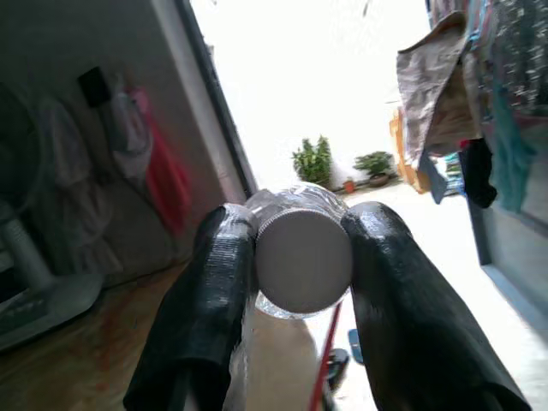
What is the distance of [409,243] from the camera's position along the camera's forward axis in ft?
0.25

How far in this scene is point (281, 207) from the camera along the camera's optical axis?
0.12 metres

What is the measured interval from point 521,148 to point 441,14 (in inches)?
21.03

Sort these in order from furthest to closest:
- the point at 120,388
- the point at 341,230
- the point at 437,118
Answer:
1. the point at 437,118
2. the point at 120,388
3. the point at 341,230

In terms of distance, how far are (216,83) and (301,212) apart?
753 millimetres

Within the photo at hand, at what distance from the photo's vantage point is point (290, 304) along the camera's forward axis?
93 millimetres

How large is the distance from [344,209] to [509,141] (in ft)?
3.12

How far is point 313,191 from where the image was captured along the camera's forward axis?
0.13 metres

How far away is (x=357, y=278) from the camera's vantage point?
0.289ft

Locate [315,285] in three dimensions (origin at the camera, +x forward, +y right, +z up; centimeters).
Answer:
(9.2, 1.0, -2.1)

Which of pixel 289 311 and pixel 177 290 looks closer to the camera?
pixel 177 290

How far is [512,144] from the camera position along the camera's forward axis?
874 millimetres

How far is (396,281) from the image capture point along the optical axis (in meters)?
0.07

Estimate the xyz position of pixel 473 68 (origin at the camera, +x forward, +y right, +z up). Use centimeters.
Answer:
(90.6, 51.4, 35.8)

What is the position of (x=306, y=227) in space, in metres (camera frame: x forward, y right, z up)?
(0.093, 0.008, -0.006)

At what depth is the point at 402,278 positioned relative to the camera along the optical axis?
6.5 cm

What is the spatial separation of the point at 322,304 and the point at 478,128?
102.0 cm

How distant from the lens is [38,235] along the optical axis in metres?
0.81

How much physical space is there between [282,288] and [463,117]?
1.05 m

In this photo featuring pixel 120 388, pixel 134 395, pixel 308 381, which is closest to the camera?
pixel 134 395

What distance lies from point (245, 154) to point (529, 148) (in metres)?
0.71

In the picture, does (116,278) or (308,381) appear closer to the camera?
(308,381)
